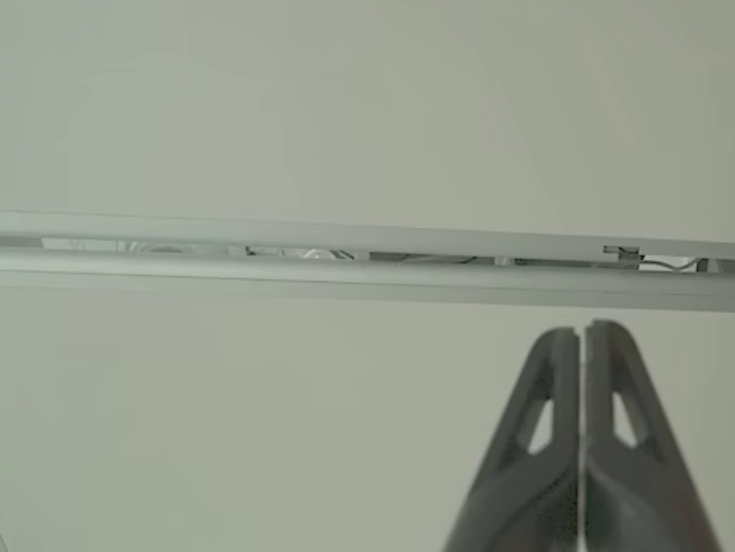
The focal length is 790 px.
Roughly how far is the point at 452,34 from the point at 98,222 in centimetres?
40.4

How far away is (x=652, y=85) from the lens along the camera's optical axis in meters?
0.643

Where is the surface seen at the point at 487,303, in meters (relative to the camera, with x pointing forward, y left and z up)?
(0.780, -0.117, -0.027)

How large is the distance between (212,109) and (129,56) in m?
0.080

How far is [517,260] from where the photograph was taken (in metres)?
0.759

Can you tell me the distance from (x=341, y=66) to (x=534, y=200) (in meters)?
0.206

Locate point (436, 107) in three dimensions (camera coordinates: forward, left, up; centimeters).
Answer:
(70.8, -6.1, 15.1)

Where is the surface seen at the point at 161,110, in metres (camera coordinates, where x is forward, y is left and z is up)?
(0.784, 0.179, 0.151)

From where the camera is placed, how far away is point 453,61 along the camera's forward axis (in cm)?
68.4

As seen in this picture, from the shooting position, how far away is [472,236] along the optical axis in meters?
0.756

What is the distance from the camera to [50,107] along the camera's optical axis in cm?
81.2

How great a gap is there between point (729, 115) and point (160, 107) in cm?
51.2

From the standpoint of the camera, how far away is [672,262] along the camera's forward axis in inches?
28.08

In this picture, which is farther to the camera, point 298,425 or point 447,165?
point 298,425

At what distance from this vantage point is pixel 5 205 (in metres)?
0.878

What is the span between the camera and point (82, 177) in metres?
0.840

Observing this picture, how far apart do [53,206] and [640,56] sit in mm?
581

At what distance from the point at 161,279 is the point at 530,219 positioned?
14.80 inches

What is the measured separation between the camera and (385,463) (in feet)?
2.931
